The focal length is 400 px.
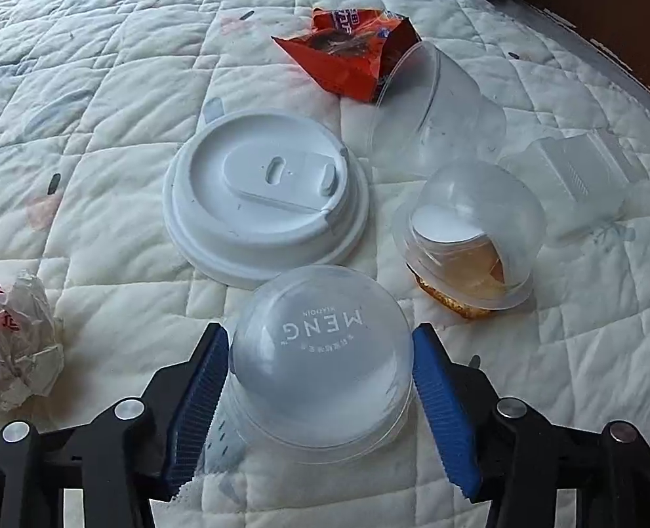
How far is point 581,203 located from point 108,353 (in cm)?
23.1

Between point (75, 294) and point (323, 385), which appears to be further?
point (75, 294)

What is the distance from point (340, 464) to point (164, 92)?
0.696 feet

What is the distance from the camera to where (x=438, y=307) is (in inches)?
6.57

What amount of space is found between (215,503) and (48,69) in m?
0.284

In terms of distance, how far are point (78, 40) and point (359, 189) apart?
0.245 m

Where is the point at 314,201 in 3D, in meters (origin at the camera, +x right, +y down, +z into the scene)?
(-0.004, -0.025, 0.162)

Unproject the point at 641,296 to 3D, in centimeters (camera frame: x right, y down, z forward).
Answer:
(18.1, 2.3, 17.9)

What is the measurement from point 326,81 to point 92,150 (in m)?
0.136

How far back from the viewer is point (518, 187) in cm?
15.3

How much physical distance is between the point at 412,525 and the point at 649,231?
0.225m

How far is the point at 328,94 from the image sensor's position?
21.7 centimetres

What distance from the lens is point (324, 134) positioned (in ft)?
0.586

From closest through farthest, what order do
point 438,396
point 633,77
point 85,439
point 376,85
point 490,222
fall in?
point 85,439
point 438,396
point 490,222
point 376,85
point 633,77

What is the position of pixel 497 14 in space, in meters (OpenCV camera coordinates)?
(0.165, -0.231, 0.302)

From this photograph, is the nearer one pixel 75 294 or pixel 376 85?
pixel 75 294

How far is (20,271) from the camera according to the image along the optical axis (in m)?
0.150

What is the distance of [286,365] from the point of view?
0.113 m

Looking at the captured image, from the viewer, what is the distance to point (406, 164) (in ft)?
0.655

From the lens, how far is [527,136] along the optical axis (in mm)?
224

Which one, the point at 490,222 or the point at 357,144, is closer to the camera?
the point at 490,222

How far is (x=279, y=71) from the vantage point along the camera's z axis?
0.731 ft

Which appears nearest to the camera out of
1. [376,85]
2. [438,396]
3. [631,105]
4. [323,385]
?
[438,396]
